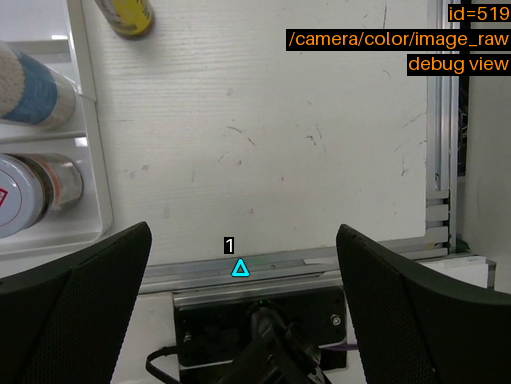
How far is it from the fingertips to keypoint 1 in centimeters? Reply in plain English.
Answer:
Keypoint 1 is located 22.7 centimetres from the end effector's fingertips.
